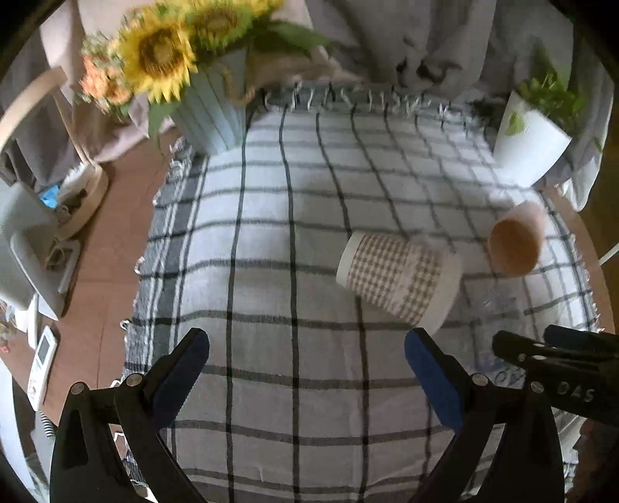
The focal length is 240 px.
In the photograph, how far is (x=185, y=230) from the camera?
0.259m

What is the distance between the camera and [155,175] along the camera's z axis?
0.328 m

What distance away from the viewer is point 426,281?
0.156m

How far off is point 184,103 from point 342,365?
34.9 centimetres

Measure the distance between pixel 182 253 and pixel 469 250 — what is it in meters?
0.336

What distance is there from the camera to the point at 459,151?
1.067 feet

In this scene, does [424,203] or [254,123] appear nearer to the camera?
[424,203]

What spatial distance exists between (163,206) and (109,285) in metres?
0.134

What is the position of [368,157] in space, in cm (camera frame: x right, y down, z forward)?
(8.7, -15.0, 30.8)

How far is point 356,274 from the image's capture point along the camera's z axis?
18.3cm

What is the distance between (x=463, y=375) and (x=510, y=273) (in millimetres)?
241

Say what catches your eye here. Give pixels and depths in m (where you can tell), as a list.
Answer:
- checked tablecloth (270, 232): 0.251 m
- brown wooden tabletop (108, 252): 0.261 m
- white planter (530, 142)

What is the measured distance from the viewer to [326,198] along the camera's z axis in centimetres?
27.3

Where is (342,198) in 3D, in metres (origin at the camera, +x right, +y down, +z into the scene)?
(0.043, -0.076, 0.273)

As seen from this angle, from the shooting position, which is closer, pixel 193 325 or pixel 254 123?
pixel 193 325

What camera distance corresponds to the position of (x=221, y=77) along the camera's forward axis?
0.212 m

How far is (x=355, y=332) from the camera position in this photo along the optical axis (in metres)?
0.202

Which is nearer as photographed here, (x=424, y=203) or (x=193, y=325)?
(x=193, y=325)
